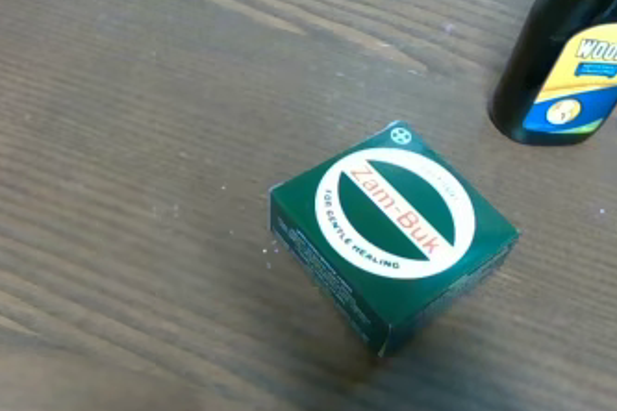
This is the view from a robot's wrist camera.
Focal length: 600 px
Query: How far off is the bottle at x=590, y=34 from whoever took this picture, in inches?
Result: 9
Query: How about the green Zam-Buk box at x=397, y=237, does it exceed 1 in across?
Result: yes
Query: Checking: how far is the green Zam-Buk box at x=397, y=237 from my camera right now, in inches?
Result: 8
